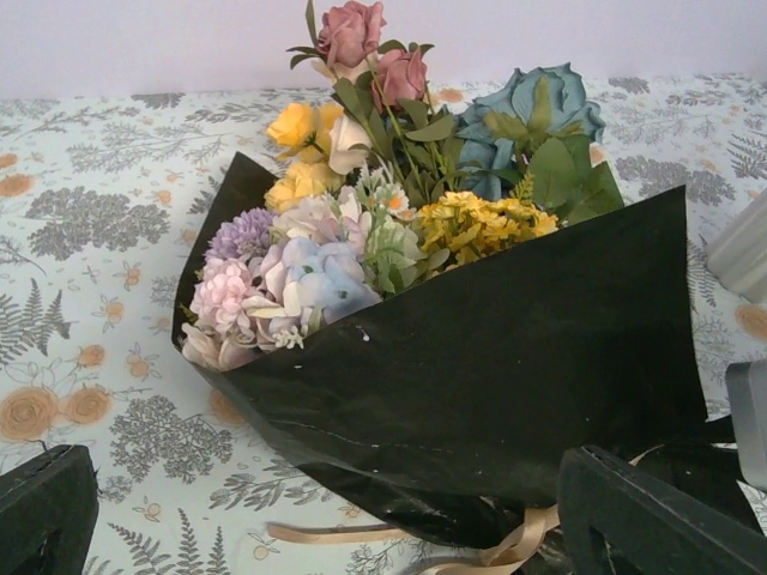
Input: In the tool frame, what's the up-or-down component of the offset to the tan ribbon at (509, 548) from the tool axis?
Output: Down by 19.0 centimeters.
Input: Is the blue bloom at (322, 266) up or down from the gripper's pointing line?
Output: Down.
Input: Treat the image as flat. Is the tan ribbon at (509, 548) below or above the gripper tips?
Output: Below.
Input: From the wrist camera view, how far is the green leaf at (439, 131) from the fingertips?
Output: 31.6 centimeters.
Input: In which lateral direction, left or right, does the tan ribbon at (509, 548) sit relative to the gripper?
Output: Right.
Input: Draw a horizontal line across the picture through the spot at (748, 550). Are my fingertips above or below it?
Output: Above.
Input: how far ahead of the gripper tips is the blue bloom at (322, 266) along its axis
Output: 15.2 centimeters.
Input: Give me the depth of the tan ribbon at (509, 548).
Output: 29.6 centimeters.
